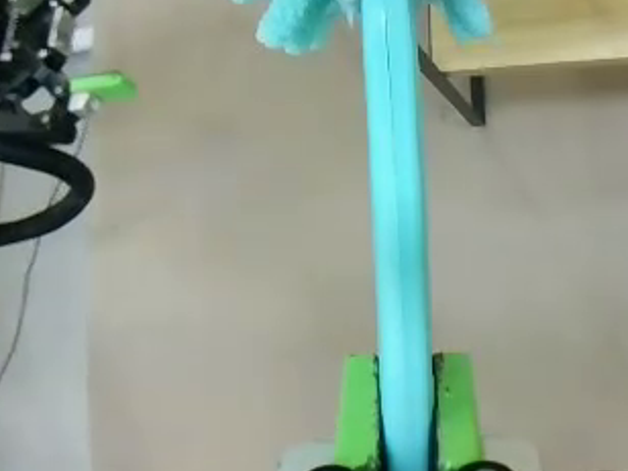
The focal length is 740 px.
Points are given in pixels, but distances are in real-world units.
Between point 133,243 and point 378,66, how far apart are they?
662mm

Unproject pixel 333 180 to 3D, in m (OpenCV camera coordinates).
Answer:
(0.017, -0.048, 0.656)

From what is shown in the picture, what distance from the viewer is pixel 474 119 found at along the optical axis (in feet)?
1.957

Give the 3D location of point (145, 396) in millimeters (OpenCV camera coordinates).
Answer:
(-172, 166, 740)

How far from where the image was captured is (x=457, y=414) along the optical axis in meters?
0.122

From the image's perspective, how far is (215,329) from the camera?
0.706 m

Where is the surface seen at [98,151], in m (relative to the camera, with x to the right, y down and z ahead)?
(-0.234, -0.088, 0.781)

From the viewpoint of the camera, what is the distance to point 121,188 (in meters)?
0.764

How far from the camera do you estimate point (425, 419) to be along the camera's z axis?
12.2 centimetres

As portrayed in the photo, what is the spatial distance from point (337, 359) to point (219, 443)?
15.3 cm

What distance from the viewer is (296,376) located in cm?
66.4

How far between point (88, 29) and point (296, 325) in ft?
1.375

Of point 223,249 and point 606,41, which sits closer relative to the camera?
point 606,41

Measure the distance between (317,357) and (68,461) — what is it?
169.1cm

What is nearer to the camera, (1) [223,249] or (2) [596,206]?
(2) [596,206]

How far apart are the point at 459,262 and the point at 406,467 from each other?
493 mm

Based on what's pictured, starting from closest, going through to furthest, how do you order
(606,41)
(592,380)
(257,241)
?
(606,41) < (592,380) < (257,241)

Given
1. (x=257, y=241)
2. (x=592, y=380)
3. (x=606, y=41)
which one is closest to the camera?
(x=606, y=41)

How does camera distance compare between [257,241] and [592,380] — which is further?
[257,241]

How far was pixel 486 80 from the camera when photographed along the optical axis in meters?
0.598

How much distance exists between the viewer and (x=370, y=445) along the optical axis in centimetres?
11.8

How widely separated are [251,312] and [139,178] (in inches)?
7.49

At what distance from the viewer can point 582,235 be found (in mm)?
558
